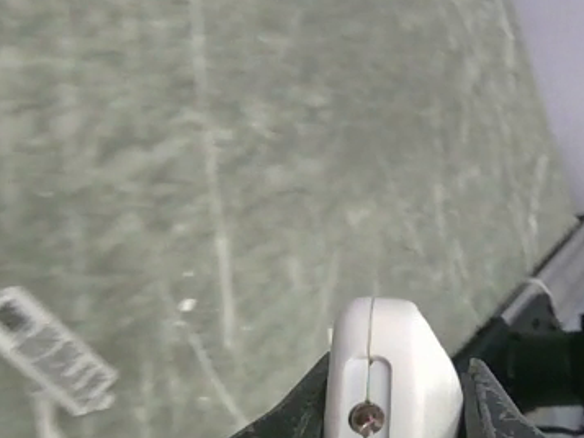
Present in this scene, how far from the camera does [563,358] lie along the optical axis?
51.3 centimetres

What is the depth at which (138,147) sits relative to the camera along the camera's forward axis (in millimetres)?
365

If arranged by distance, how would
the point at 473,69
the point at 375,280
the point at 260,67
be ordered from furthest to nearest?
the point at 473,69, the point at 375,280, the point at 260,67

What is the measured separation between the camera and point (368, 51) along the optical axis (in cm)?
51.9

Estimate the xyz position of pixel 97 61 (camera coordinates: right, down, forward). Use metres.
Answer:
(-0.087, -0.072, 0.360)

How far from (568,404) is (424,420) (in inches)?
18.64

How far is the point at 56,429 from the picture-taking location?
12.10 inches

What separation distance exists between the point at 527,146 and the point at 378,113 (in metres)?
0.24

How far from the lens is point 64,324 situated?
320 millimetres

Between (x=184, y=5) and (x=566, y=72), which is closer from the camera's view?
(x=184, y=5)

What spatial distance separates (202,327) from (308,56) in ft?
0.64

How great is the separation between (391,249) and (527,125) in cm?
28.9

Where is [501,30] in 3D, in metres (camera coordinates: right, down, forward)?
(0.207, -0.188, 0.692)

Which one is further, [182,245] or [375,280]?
[375,280]

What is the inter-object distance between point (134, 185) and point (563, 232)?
50.9 centimetres

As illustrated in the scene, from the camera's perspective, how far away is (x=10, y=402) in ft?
0.98

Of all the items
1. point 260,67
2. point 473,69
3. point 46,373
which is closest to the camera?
point 46,373

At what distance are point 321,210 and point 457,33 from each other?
0.872 ft

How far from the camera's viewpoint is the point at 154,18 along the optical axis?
0.39 meters

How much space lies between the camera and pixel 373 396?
101 millimetres

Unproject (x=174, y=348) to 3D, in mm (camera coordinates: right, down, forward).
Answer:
(-55, 63, 353)

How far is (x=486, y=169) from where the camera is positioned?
24.25 inches

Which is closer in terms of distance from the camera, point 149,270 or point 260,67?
point 149,270
